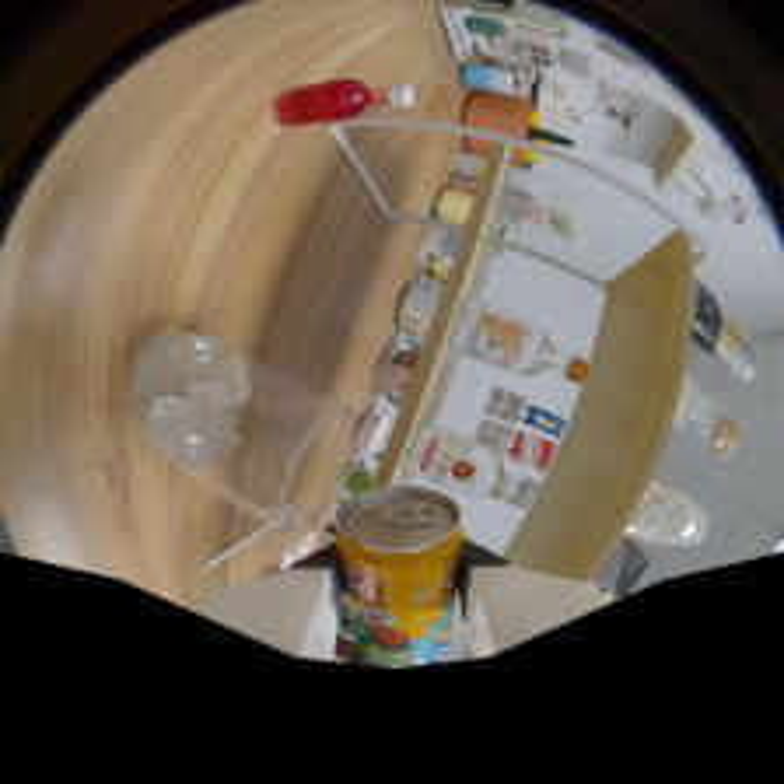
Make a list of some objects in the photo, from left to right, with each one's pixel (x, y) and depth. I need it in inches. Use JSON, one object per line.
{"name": "clear glass with ice", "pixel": [257, 435], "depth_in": 4.2}
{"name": "white bottle", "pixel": [439, 456], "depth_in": 7.6}
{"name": "yellow jar", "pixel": [453, 208], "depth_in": 21.2}
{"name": "clear liquor bottle", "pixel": [509, 341], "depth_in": 7.0}
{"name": "wooden shelf", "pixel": [621, 421], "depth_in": 8.0}

